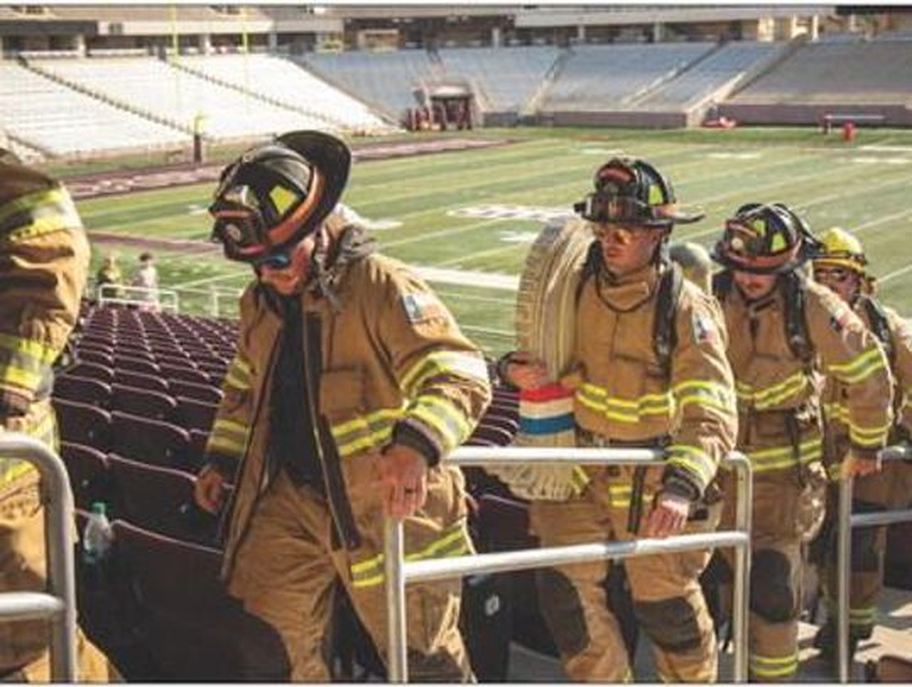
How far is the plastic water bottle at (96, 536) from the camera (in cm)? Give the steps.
Edges: (96, 501), (96, 562)
Physical size ≈ 17.7 cm
Size in pixels = 562 - 501 = 61 px
Focal length ≈ 1280 px
Depth = focal length * physical size / size in pixels = 1280 * 17.7 / 61 = 371.4 cm
